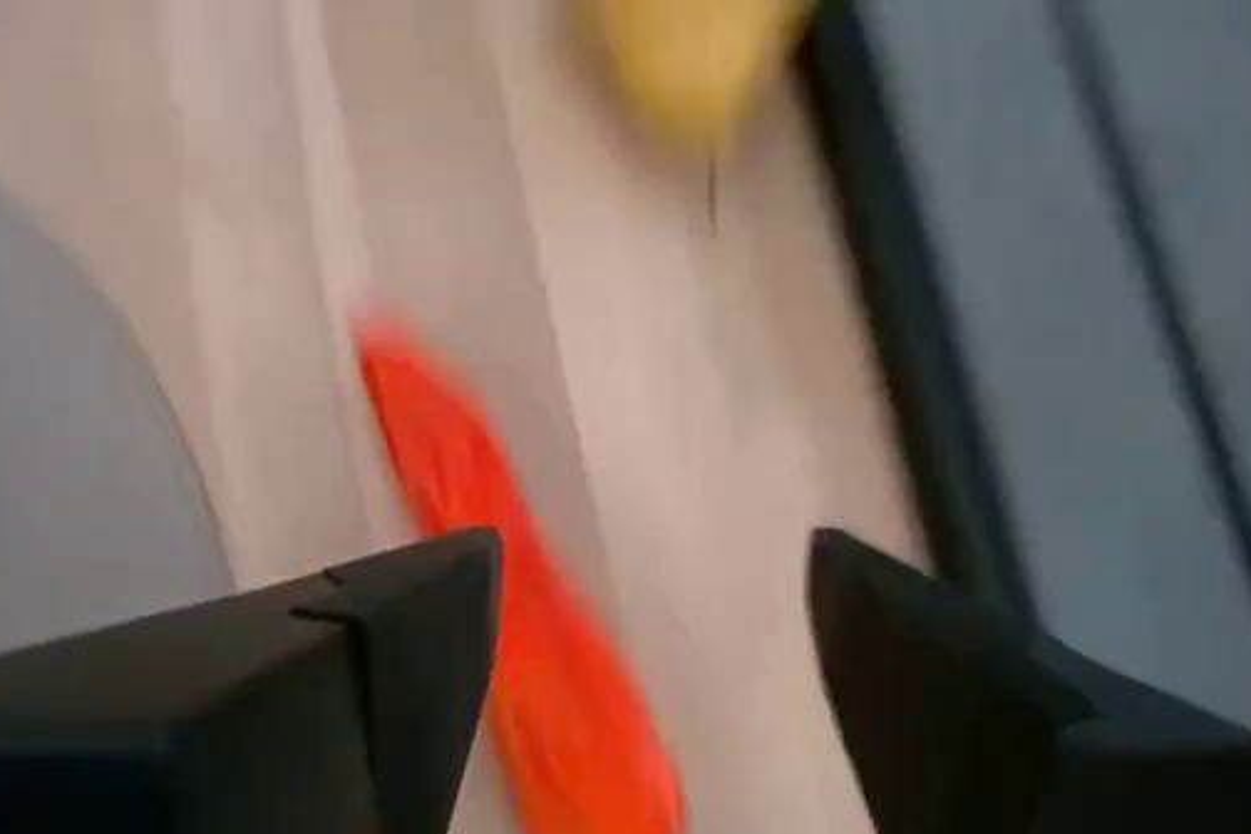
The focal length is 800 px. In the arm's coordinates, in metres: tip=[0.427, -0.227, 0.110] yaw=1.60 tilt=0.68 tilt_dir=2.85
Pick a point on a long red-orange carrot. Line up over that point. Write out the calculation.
Long red-orange carrot: pixel (591, 770)
Where the gripper would land: (534, 616)
Offset right in the image ≈ 0.013 m
Offset up in the image ≈ -0.031 m
Image right, in the arm's axes = (cos(yaw), sin(yaw)) = (cos(1.60), sin(1.60)) = (-0.029, 1.000)
Image up, in the arm's axes = (-sin(yaw), cos(yaw)) = (-1.000, -0.029)
Move = offset right × image right + offset up × image up = 0.013 × (-0.029, 1.000) + (-0.031) × (-1.000, -0.029) = (0.031, 0.014) m
New position = tip + move = (0.427, -0.227) + (0.031, 0.014) = (0.458, -0.213) m
Distance to move = √(0.031² + 0.014²) = 0.034 m
Lined up to begin with (within 0.02 m)? 0.034 ≥ 0.02, so no
